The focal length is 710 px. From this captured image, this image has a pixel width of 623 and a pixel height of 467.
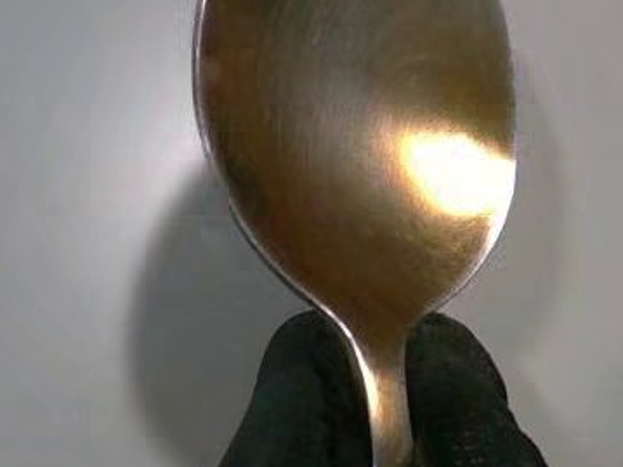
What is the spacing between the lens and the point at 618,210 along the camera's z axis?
0.116 m

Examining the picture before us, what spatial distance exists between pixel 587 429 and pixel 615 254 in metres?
0.029

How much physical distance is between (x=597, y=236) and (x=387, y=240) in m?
0.042

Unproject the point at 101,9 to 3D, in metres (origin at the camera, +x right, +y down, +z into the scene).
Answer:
(-0.035, -0.037, 0.121)

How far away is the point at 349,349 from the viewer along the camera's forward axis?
0.276 ft

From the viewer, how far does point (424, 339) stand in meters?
0.088

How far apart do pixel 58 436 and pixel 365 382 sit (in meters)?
0.048

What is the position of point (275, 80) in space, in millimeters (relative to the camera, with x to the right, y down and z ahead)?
(-5, -20, 95)

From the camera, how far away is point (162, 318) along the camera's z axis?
106 mm

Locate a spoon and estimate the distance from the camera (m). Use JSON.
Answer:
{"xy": [356, 108], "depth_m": 0.097}

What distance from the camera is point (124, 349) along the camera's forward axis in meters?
0.104

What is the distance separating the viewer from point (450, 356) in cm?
8.4

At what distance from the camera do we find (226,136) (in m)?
0.092

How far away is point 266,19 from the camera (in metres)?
0.096

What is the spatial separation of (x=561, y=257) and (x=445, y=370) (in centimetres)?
4.2
